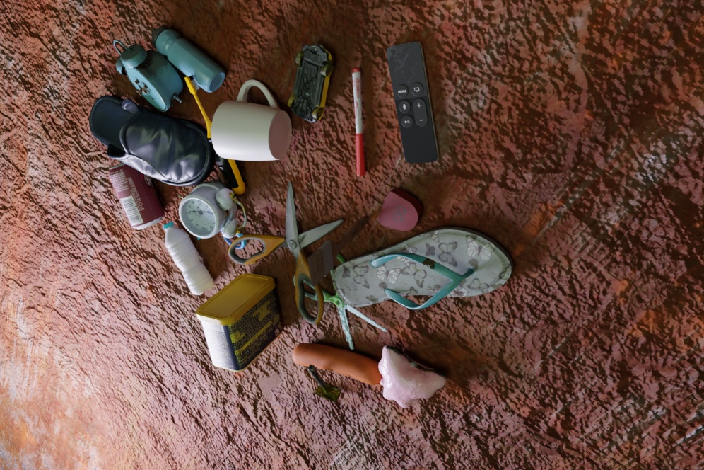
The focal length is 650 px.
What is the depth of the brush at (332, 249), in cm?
86.3
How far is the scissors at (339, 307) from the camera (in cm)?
100.5
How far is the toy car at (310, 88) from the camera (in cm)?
84.8
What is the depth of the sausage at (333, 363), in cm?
104.1
